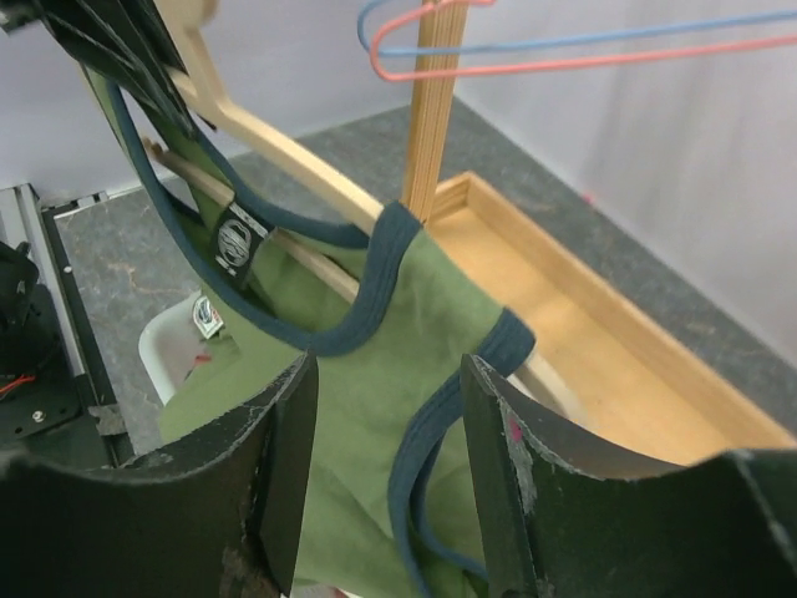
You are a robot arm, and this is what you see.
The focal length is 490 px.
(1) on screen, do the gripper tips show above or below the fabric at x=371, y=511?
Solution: The gripper tips appear above the fabric at x=371, y=511 in the photo.
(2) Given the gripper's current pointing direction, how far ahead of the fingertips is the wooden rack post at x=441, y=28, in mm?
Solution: 415 mm along the approach axis.
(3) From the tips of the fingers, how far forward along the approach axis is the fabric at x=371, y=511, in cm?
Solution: 1.9 cm forward.
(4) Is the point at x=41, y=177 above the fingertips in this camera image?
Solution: Yes.
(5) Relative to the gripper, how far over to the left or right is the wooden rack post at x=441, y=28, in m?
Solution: My estimate is 0.048 m to the right.
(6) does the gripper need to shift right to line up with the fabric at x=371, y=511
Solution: no
